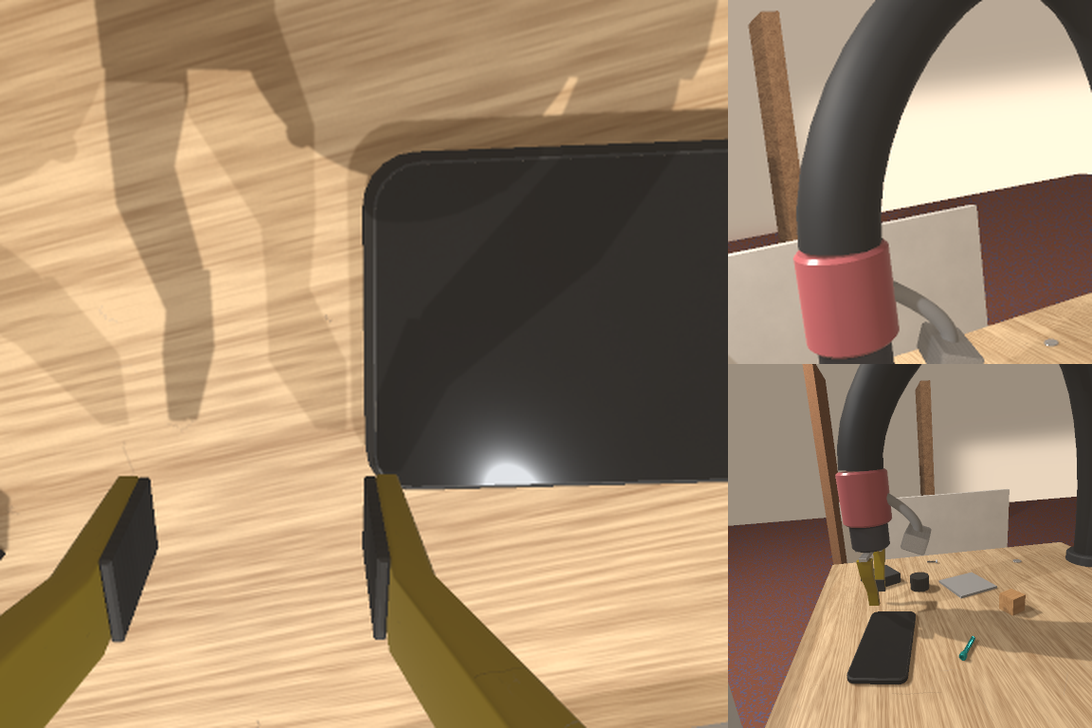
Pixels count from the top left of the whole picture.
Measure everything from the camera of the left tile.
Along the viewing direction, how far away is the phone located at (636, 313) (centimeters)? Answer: 11
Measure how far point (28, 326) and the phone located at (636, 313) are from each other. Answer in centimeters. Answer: 12
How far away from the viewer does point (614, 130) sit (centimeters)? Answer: 11
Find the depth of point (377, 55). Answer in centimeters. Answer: 10
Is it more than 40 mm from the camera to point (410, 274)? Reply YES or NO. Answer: YES
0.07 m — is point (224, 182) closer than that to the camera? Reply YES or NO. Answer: NO
